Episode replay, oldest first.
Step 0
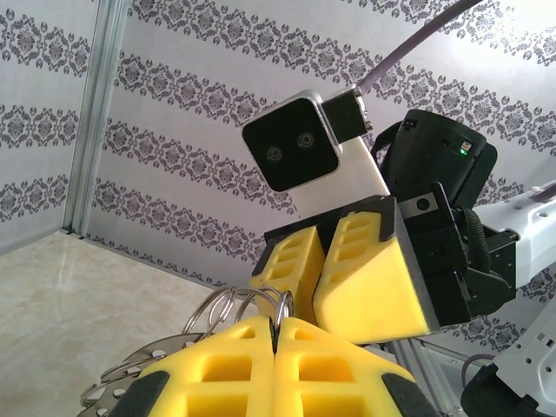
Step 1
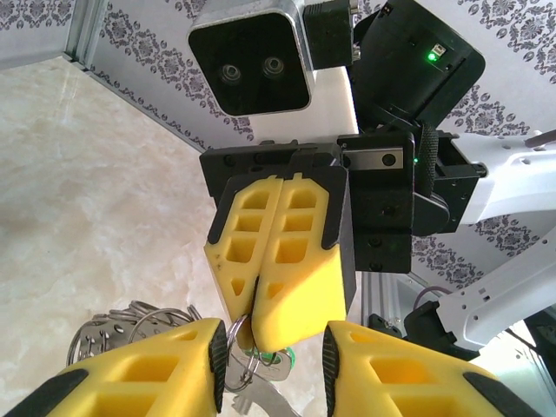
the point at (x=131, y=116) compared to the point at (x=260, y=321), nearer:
The point at (x=260, y=321).
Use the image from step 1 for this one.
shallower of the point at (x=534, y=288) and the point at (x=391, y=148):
The point at (x=391, y=148).
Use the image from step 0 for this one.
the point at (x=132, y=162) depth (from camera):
0.724 m.
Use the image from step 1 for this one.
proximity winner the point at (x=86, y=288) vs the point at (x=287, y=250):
The point at (x=287, y=250).
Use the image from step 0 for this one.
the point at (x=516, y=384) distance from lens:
0.376 m.
